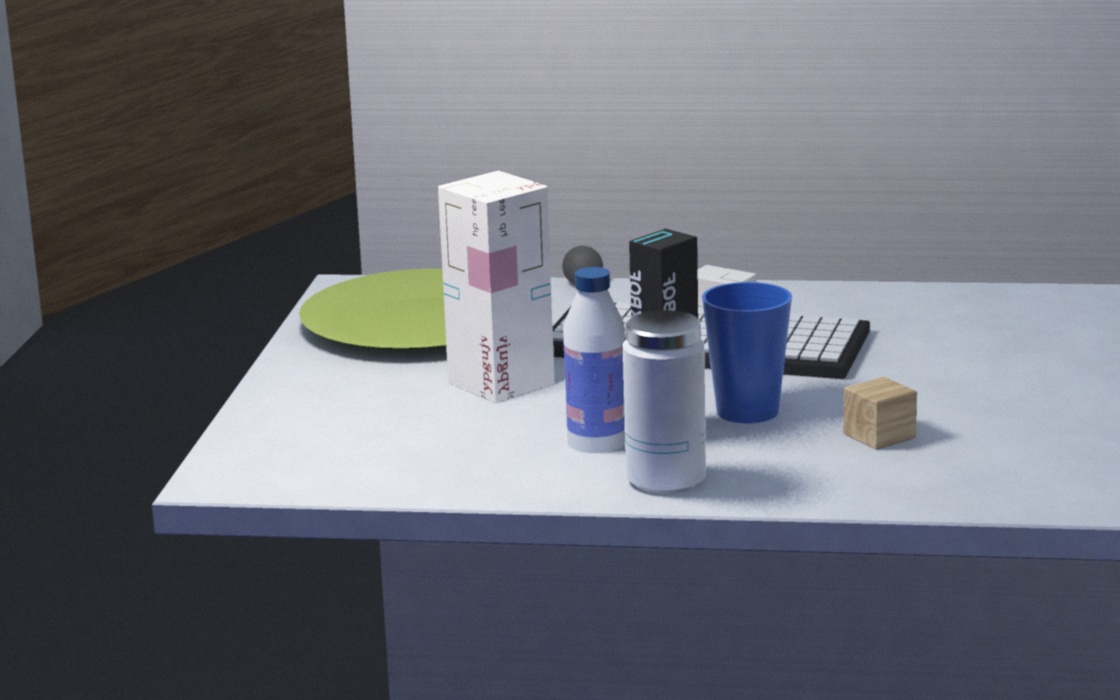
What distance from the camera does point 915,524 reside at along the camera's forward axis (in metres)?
1.886

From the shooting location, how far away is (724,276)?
2379 mm

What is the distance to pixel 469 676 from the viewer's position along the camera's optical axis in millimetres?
2963

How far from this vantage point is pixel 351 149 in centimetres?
598.2

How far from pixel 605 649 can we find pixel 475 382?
2.738 ft

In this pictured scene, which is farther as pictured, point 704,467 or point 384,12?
point 384,12

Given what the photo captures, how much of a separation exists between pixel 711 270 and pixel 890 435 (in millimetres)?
420

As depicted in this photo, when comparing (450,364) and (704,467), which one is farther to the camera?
(450,364)

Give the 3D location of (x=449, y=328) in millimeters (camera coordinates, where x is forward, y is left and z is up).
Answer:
(2186, 103, 20)

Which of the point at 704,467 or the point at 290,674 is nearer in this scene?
the point at 704,467

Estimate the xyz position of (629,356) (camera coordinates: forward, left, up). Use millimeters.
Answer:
(1923, -57, -5)

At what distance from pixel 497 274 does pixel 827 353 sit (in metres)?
0.326

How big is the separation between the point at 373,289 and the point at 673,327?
0.596m

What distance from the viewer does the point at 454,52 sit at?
2682 millimetres

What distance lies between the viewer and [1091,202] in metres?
2.643

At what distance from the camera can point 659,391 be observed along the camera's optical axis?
6.289ft

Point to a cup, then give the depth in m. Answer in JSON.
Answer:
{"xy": [747, 347], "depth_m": 2.059}

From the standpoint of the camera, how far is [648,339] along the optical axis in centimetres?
190.7

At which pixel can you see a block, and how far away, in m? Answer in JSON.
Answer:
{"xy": [879, 412], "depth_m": 2.015}
